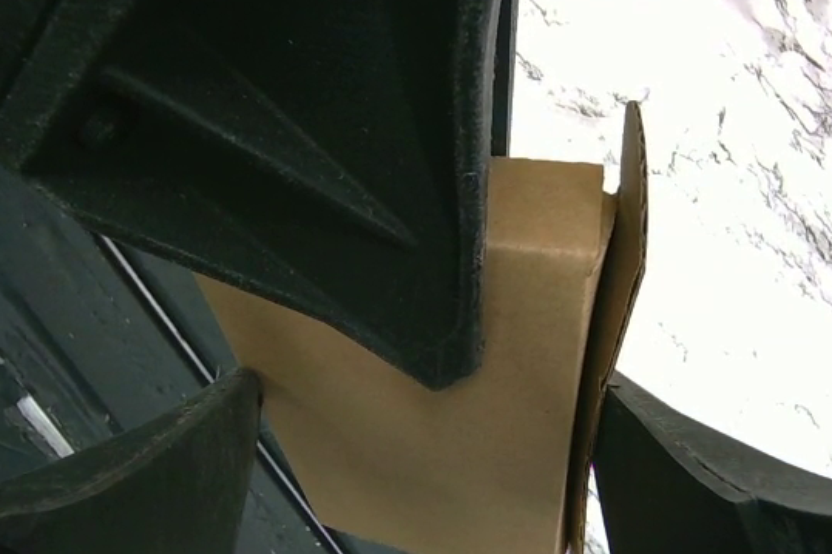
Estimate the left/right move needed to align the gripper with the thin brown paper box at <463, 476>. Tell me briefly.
1 centimeter to the right or so.
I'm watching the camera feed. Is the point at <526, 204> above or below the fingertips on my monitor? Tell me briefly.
The point at <526, 204> appears above the fingertips in the image.
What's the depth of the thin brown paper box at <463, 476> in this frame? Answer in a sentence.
It's about 15 centimeters away.
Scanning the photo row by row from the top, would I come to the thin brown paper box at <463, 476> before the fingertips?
No.
